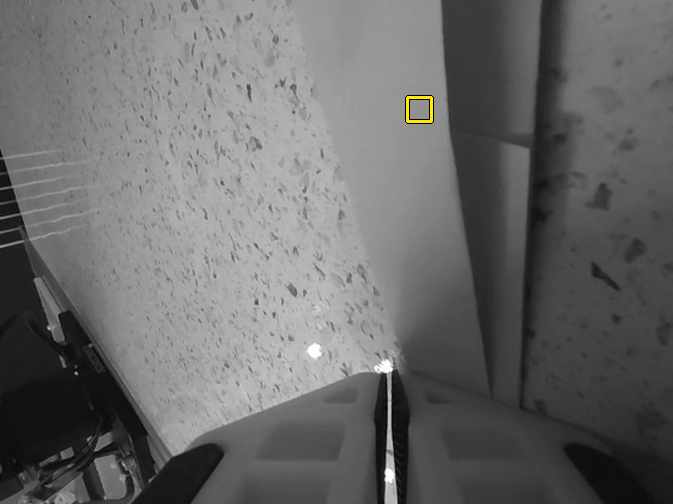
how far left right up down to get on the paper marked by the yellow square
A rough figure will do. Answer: right by 0 cm; up by 6 cm
